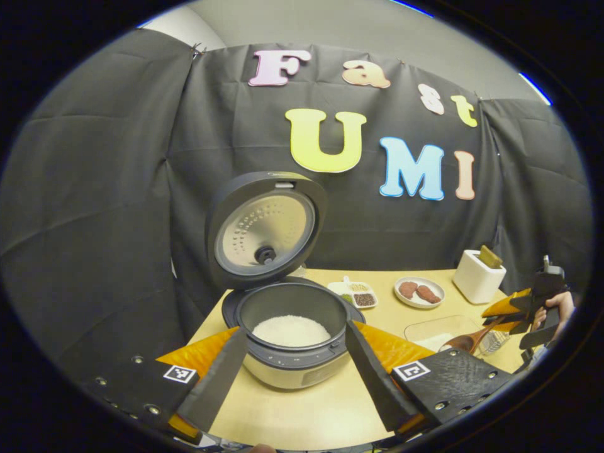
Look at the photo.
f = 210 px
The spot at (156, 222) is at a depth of 0.69 m.
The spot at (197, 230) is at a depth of 0.84 m.
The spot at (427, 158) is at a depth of 0.82 m.
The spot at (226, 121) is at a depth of 0.76 m.
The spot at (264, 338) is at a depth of 0.37 m.
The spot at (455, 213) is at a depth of 0.89 m.
